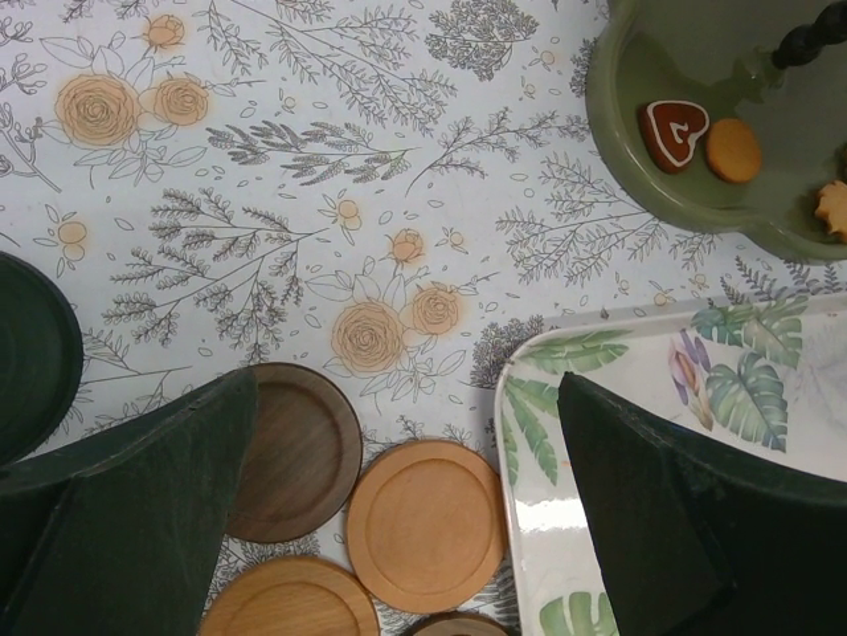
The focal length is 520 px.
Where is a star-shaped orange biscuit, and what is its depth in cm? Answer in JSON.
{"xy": [830, 211], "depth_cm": 33.9}
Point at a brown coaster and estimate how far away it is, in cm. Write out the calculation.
Pixel: (305, 456)
Endpoints: (286, 540), (314, 372)
Size in the image = sqrt((314 - 286)^2 + (540 - 372)^2) = 170 px
True size ≈ 8.4 cm
Depth = focal length * true size / size in the image = 520 * 8.4 / 170 = 25.7 cm
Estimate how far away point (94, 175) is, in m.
0.262
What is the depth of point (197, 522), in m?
0.111
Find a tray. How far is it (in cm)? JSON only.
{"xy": [751, 376], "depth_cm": 32.6}
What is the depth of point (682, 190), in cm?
32.9
